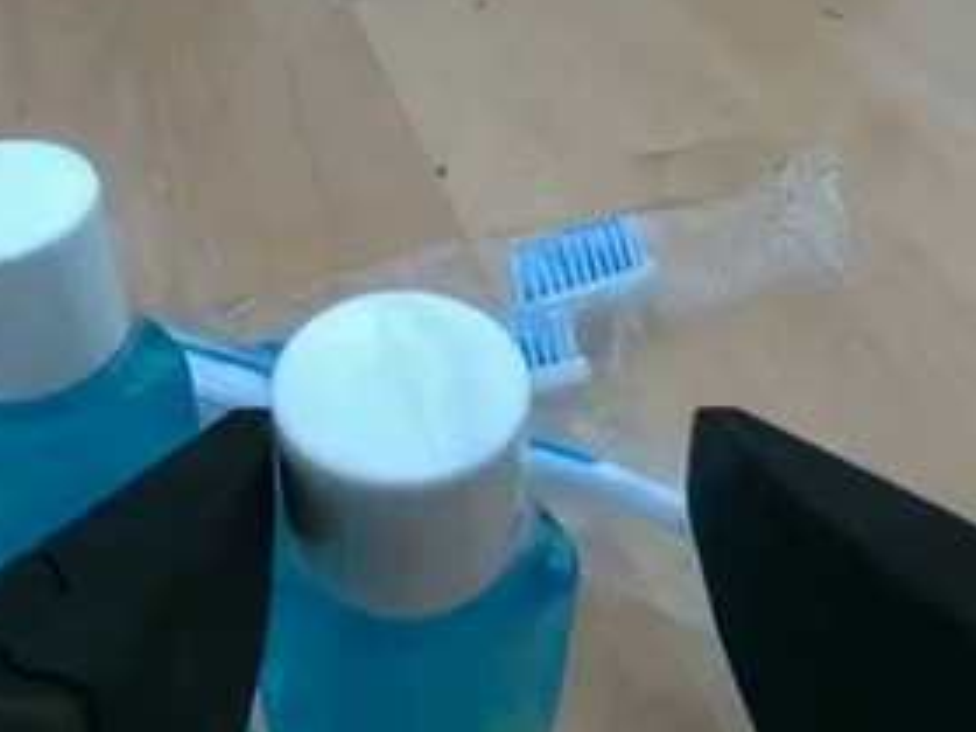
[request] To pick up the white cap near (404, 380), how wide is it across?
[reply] 2.0 cm
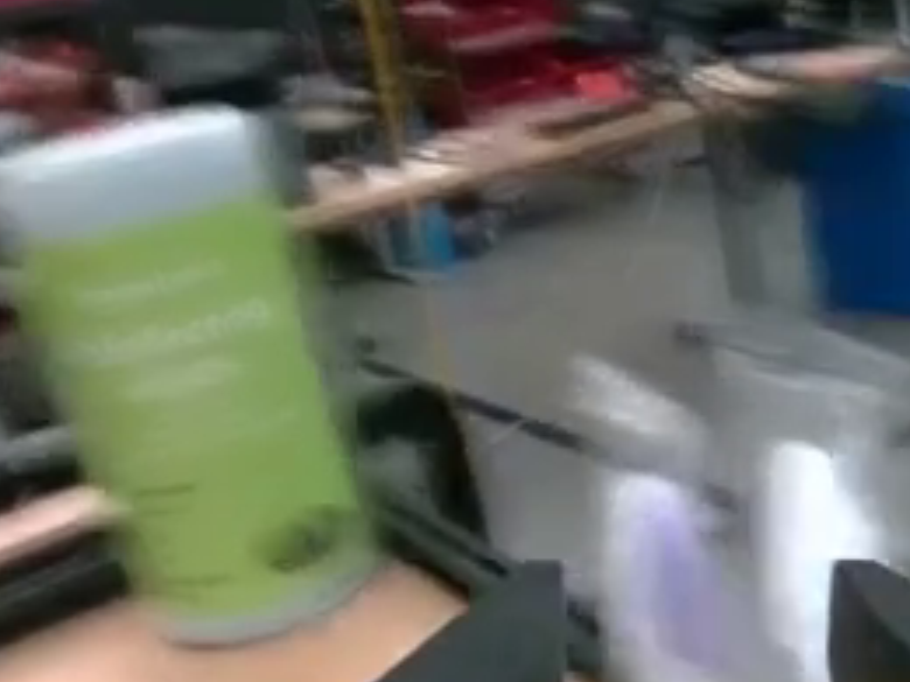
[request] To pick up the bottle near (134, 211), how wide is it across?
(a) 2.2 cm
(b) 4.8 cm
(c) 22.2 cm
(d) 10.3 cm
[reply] d
